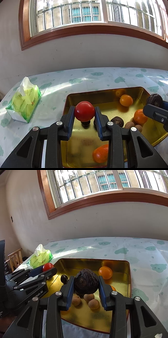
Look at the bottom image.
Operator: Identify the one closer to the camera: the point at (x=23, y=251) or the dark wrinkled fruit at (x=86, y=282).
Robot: The dark wrinkled fruit at (x=86, y=282).
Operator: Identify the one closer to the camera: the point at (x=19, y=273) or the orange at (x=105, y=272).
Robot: The point at (x=19, y=273).
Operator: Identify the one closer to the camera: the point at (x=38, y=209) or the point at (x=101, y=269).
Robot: The point at (x=101, y=269).
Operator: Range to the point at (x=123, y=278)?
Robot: About 19.9 cm.
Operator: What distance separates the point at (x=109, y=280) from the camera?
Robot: About 20.8 cm.
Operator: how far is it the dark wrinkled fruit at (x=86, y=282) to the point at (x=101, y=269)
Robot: About 12.3 cm.
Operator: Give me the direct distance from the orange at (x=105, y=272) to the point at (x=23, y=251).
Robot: About 282.3 cm.
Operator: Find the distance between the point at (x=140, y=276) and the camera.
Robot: About 18.3 cm.
